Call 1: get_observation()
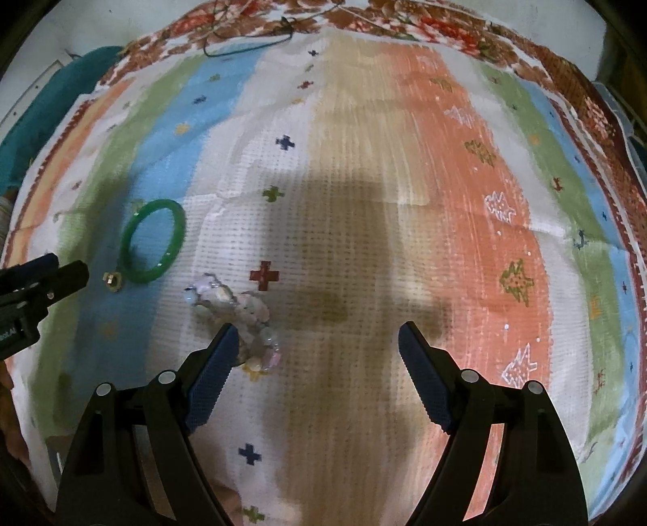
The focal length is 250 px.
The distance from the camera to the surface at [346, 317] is 15 cm.
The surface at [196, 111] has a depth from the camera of 24 cm.
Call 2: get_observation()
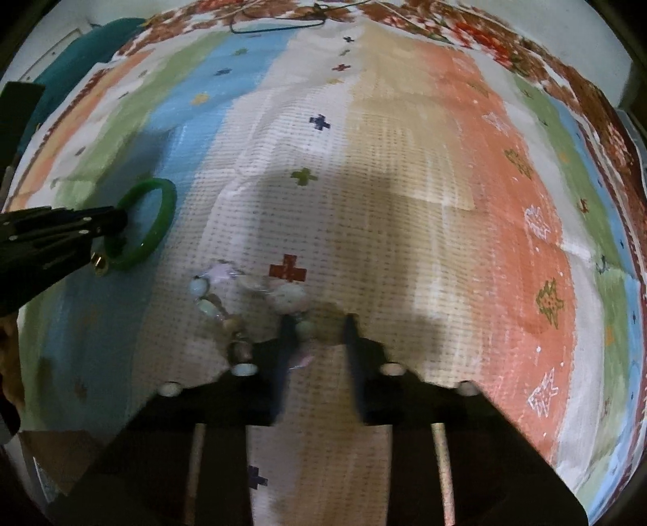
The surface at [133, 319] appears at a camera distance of 12 cm.
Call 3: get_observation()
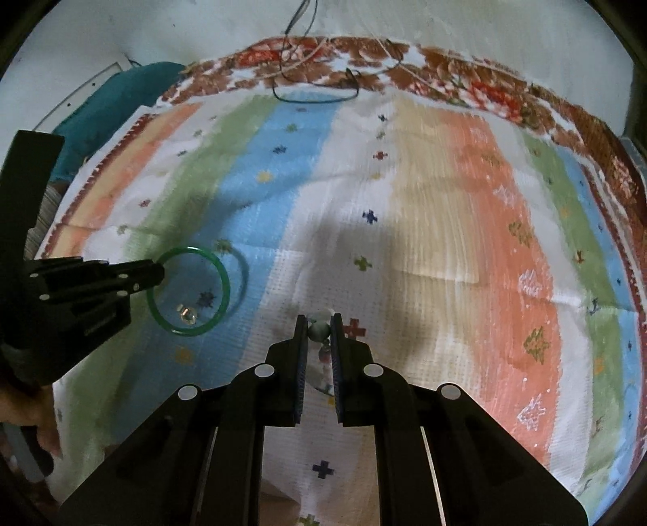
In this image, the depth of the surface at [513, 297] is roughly 19 cm.
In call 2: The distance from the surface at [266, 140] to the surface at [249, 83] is 11 cm.
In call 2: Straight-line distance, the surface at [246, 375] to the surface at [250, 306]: 5 cm.
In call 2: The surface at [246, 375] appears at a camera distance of 7 cm.
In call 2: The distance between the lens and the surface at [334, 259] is 13 cm.
